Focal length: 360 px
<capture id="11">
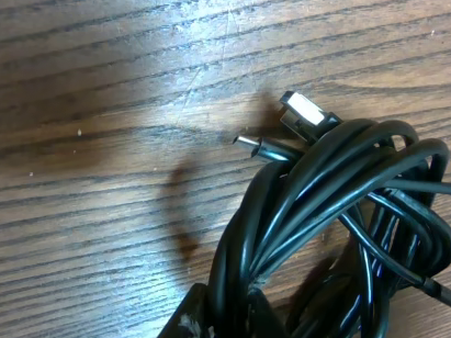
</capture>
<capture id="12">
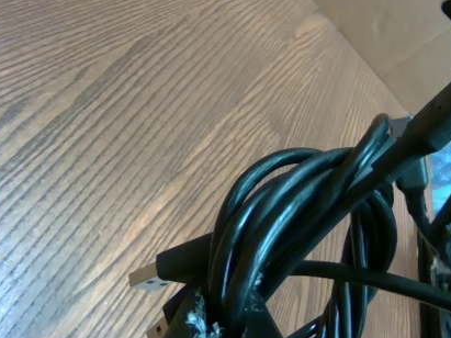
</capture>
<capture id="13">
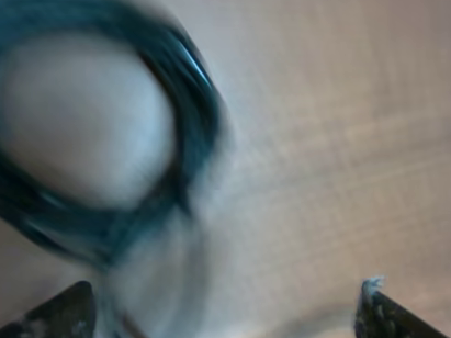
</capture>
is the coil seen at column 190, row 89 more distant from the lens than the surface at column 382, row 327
yes
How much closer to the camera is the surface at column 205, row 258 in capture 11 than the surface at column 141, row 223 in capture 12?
0.133 m
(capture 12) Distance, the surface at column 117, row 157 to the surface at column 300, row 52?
0.462 m
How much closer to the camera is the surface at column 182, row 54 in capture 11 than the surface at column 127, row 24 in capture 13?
0.048 m
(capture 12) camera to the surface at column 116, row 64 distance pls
0.337 m
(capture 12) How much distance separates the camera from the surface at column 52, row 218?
0.232 m
